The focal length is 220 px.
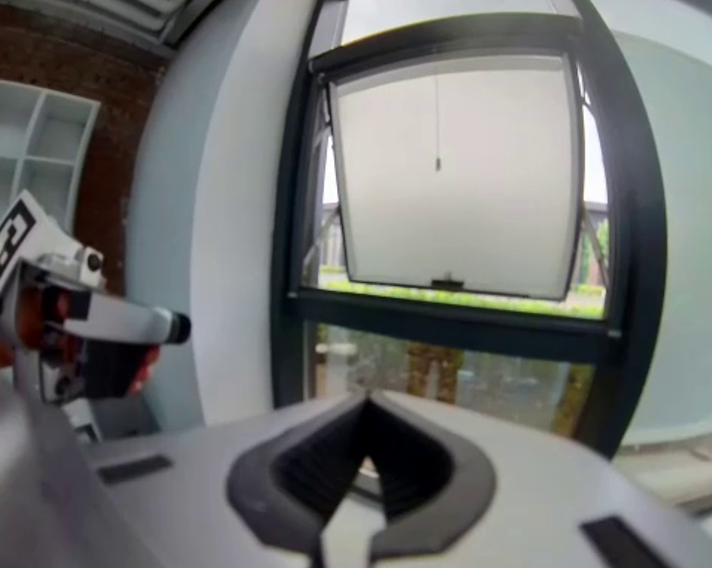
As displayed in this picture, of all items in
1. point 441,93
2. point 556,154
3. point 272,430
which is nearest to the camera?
point 272,430

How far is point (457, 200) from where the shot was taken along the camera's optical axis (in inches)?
25.99

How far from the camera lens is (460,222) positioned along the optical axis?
2.232 feet

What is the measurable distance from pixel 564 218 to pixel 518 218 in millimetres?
149

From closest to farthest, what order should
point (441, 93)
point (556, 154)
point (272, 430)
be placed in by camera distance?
point (272, 430)
point (556, 154)
point (441, 93)

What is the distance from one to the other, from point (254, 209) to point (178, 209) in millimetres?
201

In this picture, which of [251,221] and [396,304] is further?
[251,221]

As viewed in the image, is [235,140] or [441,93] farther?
[441,93]

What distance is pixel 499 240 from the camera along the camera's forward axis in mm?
638

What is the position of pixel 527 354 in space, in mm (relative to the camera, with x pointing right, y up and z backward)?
(358, -148, -388)

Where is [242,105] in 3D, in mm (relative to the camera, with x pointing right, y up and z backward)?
(-312, 484, -480)

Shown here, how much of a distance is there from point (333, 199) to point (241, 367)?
661 mm

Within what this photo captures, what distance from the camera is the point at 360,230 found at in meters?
0.868

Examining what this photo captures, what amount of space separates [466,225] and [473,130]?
303mm

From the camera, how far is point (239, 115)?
482 millimetres

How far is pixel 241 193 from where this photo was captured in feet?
1.774

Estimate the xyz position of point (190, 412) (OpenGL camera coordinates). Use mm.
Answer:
(-456, -350, -491)

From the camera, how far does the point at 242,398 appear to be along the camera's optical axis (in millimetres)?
589

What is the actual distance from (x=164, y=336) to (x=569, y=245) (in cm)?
87.7

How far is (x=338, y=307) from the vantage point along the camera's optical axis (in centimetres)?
59.4

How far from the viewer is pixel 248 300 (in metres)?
0.601

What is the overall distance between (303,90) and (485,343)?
36.04 inches

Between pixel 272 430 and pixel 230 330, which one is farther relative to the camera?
pixel 230 330
